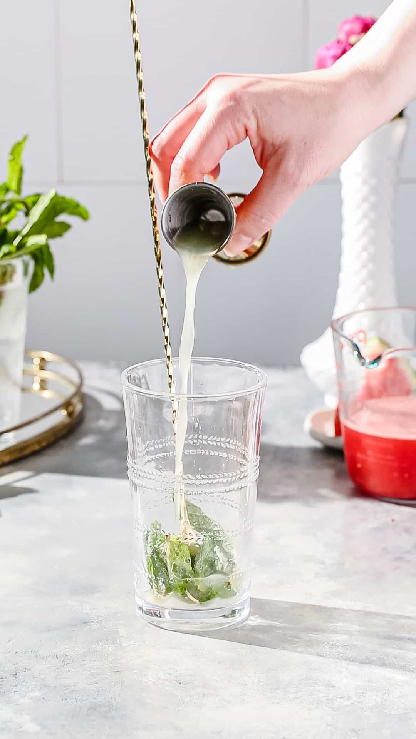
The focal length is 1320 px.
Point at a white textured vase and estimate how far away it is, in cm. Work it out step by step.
Position in the image: (363, 244)
Edge pixels: (327, 403), (394, 120)
Span in the image = sqrt((394 - 327)**2 + (403 - 120)**2) = 291 px
Physical span ~ 21.3 cm
Distance from the camera = focal length * physical span / span in the image = 1320 * 21.3 / 291 = 96.6 cm
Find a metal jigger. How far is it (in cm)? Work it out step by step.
Position in the image: (205, 221)
Edge pixels: (166, 201), (260, 250)
Span in the image = sqrt((260 - 166)**2 + (250 - 201)**2) = 106 px
Physical span ~ 5.7 cm
Distance from the camera = focal length * physical span / span in the image = 1320 * 5.7 / 106 = 71.0 cm
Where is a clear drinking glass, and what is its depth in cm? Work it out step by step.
Position in the image: (208, 486)
Edge pixels: (190, 630), (197, 360)
Span in the image = sqrt((197 - 190)**2 + (630 - 360)**2) = 270 px
Physical span ~ 14.7 cm
Distance from the camera = focal length * physical span / span in the image = 1320 * 14.7 / 270 = 71.9 cm
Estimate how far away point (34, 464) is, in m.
0.944
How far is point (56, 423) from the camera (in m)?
1.004
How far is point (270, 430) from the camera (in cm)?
101.8
